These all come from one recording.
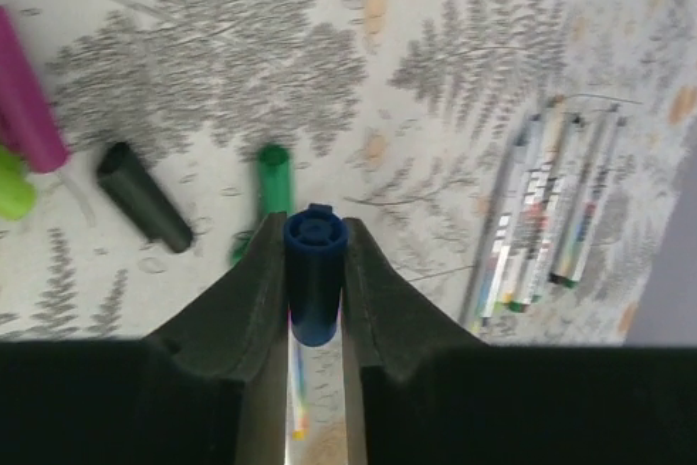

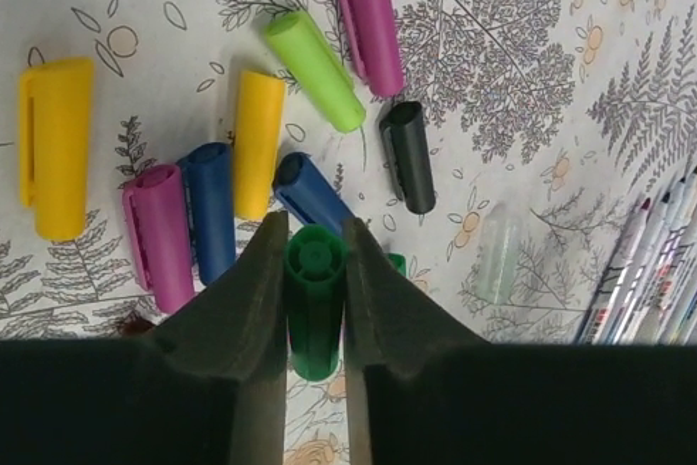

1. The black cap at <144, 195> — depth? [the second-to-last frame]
17.4 cm
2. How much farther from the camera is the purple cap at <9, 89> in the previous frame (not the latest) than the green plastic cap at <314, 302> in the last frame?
2.5 cm
